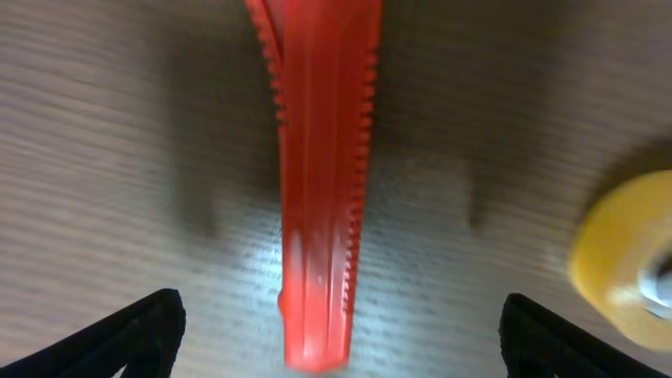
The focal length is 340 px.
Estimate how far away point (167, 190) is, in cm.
11.4
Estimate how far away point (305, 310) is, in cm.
11.1
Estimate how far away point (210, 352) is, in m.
0.134
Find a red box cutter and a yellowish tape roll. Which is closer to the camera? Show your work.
Red box cutter: pixel (318, 33), depth ≈ 8.3 cm
Yellowish tape roll: pixel (622, 253), depth ≈ 10.5 cm
Comparison: 8.3 < 10.5
Answer: red box cutter
